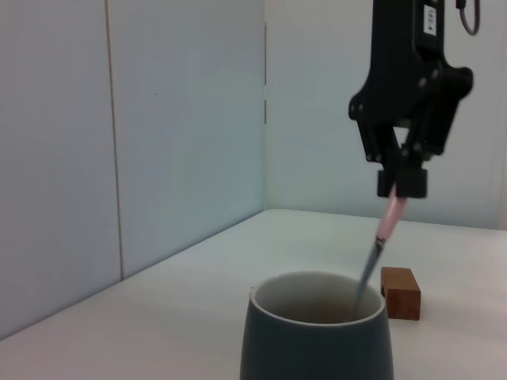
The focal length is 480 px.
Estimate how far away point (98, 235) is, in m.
0.51
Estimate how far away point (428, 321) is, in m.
0.44
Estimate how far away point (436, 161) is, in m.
0.77
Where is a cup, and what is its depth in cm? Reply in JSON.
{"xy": [317, 343], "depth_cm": 23.9}
